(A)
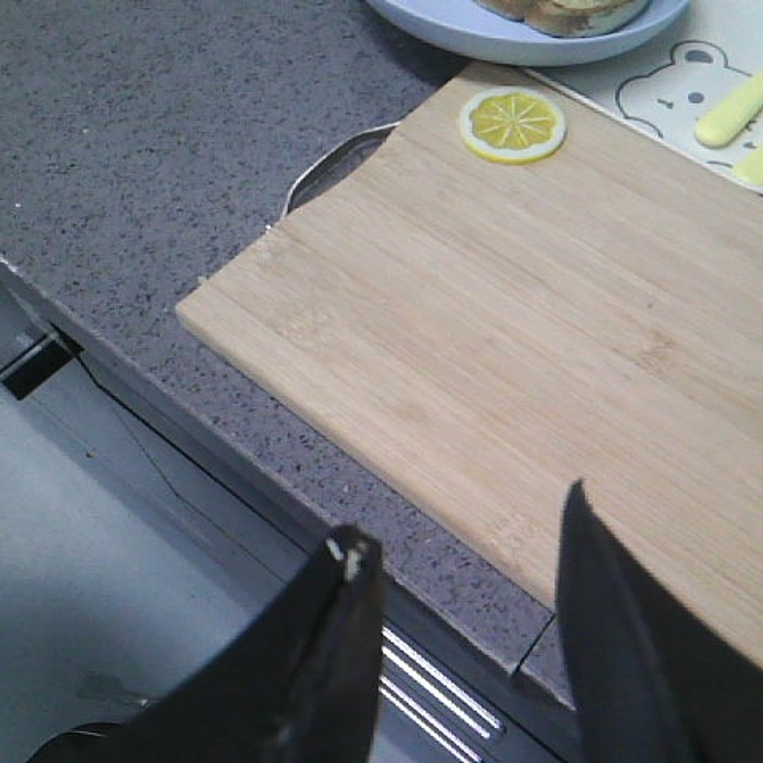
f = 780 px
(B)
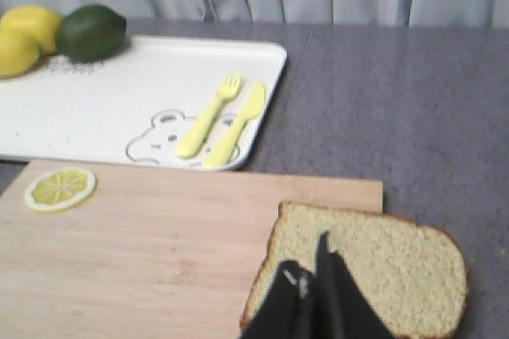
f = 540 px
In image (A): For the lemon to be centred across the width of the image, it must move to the left.
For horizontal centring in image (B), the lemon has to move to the right.
